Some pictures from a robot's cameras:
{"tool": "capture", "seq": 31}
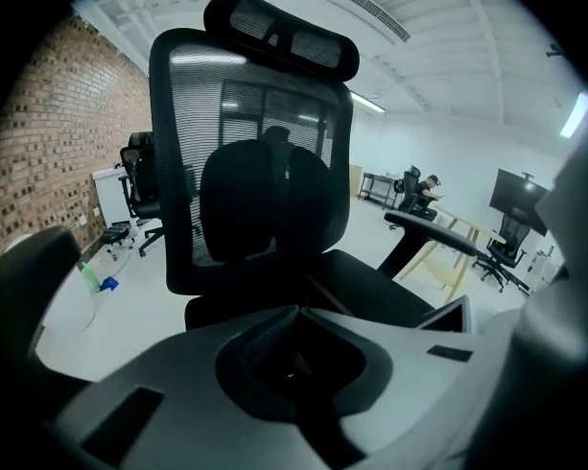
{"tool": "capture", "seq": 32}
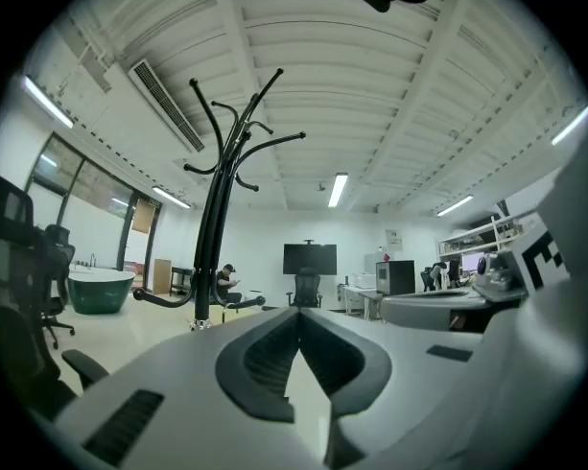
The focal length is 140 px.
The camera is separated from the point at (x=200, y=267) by 1 foot.
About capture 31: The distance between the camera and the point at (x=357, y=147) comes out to 15 feet.
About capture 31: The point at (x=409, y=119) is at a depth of 10 feet.
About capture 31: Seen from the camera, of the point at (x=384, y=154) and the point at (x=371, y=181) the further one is the point at (x=371, y=181).
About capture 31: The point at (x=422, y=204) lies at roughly 8 feet from the camera.
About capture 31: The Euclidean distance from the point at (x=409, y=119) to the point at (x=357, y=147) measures 7 feet.
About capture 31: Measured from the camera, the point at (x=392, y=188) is 13 feet away.
